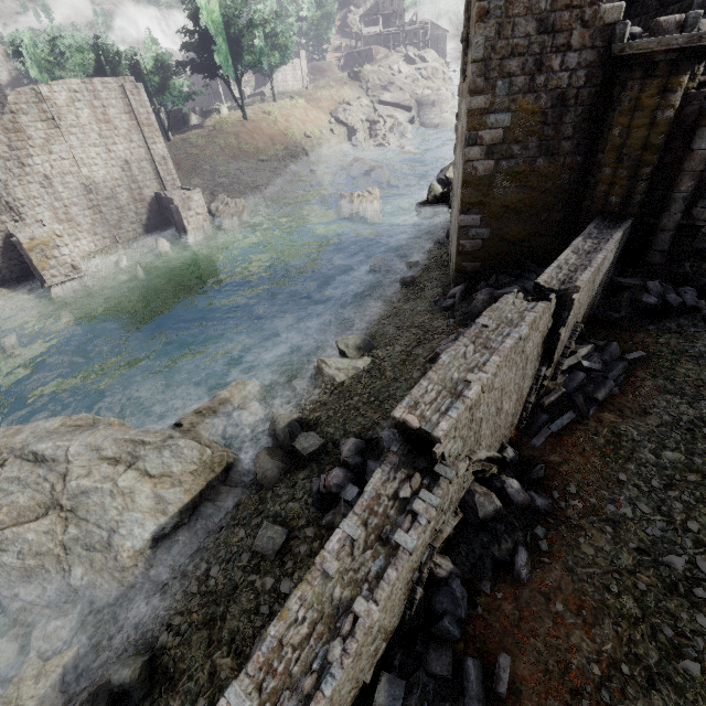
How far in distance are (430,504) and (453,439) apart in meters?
0.94

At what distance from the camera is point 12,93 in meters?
20.0

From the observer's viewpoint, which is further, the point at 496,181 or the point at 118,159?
the point at 118,159

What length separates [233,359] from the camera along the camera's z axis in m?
16.7

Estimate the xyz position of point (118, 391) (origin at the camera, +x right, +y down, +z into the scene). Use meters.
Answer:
(-10.58, 1.72, 15.93)

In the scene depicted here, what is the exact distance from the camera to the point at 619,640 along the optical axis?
16.3ft

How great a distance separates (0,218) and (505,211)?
28172 millimetres

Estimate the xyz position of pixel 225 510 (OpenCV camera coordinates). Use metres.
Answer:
(-3.25, 4.01, 9.02)

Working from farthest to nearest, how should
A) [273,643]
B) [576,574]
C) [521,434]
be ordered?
[521,434] → [576,574] → [273,643]

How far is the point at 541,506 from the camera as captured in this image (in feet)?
20.8

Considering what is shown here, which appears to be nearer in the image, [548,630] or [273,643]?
[273,643]

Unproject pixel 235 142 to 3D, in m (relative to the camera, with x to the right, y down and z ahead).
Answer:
(-13.34, -23.87, 40.09)

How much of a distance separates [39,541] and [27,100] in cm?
2529

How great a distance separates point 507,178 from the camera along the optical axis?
37.4 feet

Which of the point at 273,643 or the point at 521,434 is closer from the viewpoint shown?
the point at 273,643

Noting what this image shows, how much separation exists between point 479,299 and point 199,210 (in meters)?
23.6

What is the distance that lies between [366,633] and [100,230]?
30.4 metres

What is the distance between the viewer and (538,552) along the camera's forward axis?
236 inches

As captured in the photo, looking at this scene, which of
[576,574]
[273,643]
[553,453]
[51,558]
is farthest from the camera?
[51,558]

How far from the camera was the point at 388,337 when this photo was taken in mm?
12938

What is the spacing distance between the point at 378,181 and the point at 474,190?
24.1m

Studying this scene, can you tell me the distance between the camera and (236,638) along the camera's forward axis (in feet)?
21.0

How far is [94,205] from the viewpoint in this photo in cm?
2448
